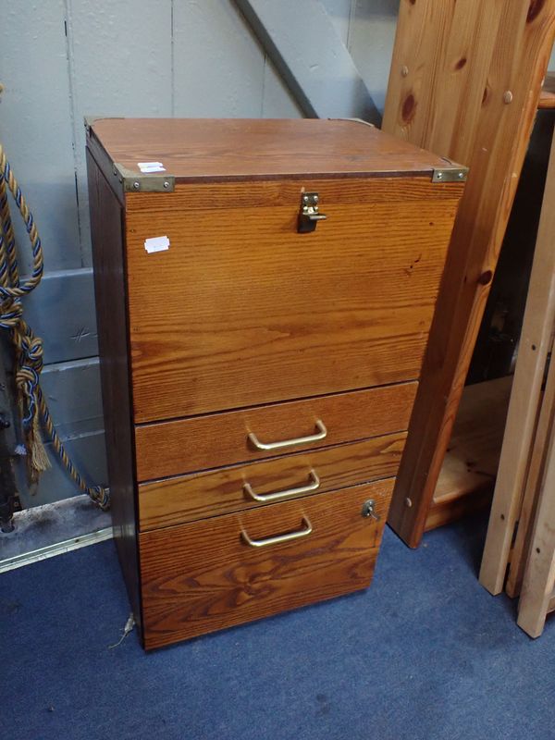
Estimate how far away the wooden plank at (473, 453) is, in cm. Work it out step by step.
Edges: (511, 376), (426, 531)
True span ≈ 44.1 cm
Apparent span = sqrt((511 - 426)^2 + (531 - 376)^2) = 177 px
Focal length ≈ 630 px
Distance = focal length * true span / apparent span = 630 * 44.1 / 177 = 157.0 cm
